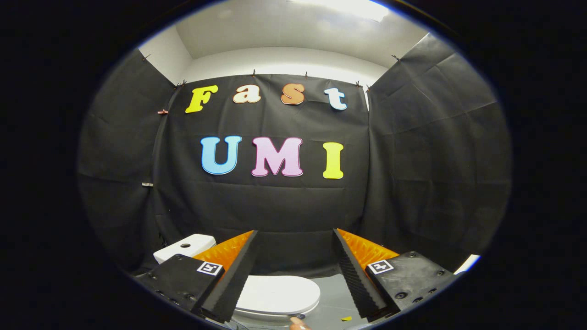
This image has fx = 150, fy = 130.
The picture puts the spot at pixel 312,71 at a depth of one thousand three hundred forty-five millimetres.
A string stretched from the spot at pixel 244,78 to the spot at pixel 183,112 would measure seven hundred seven millimetres.
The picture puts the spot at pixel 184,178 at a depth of eight hundred eighty-five millimetres.
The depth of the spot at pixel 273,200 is nine hundred seventy-nine millimetres.
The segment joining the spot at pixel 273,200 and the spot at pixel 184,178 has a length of seven hundred three millimetres.
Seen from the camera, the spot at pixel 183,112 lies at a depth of nine hundred seventy-five millimetres.
